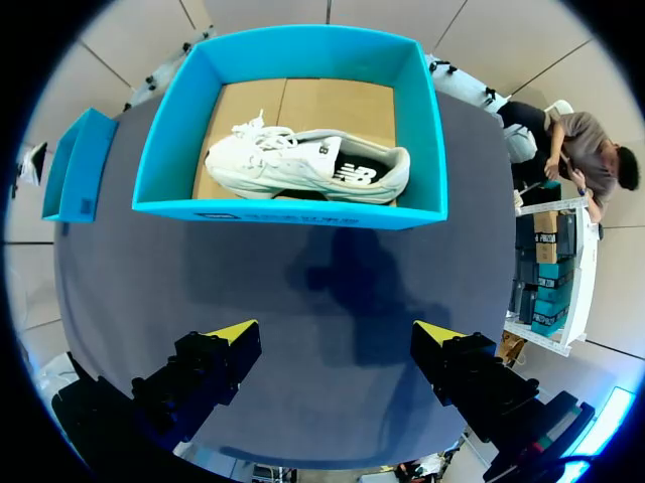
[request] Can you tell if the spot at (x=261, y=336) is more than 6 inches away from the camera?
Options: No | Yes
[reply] Yes
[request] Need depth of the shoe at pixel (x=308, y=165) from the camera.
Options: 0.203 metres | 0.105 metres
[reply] 0.203 metres
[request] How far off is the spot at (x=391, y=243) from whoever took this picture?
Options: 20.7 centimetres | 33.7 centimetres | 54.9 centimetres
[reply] 33.7 centimetres
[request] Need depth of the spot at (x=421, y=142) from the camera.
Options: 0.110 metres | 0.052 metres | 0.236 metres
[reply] 0.236 metres
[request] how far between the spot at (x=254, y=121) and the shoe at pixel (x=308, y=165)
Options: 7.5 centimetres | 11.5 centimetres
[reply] 11.5 centimetres
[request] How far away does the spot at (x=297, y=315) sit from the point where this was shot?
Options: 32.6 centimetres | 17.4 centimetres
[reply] 32.6 centimetres
